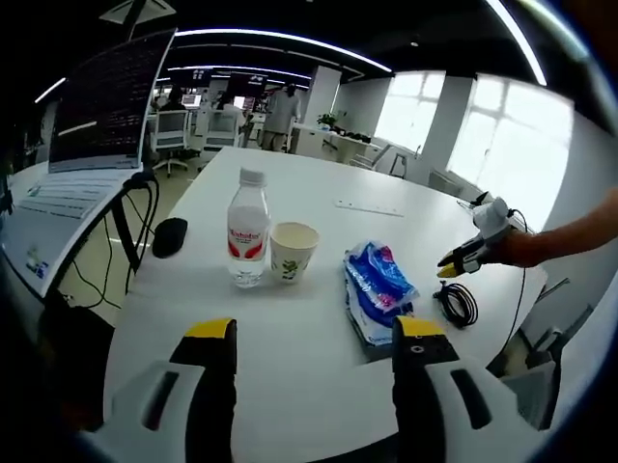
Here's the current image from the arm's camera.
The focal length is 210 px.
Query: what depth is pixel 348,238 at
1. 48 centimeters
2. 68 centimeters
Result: 1.
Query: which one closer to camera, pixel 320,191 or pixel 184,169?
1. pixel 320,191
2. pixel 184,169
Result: 1.
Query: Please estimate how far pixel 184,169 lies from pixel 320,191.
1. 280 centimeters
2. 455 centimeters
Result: 1.
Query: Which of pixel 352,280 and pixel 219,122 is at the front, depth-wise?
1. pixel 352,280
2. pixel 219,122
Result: 1.
